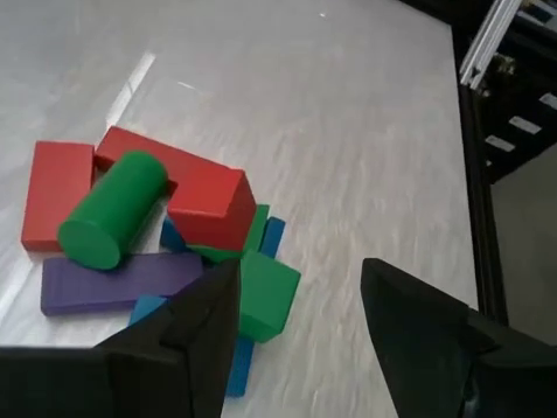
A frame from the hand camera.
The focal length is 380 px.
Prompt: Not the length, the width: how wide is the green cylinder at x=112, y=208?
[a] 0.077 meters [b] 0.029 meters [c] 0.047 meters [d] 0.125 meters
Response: b

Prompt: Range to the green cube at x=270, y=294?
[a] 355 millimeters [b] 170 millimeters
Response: b

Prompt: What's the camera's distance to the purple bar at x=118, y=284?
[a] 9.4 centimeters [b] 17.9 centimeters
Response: b

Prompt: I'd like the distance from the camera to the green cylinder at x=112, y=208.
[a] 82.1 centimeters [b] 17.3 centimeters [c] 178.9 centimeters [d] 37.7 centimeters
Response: b

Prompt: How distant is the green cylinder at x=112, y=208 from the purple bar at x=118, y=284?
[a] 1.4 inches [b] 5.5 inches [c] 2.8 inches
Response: a

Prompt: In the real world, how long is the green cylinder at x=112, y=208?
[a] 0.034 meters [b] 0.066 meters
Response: b

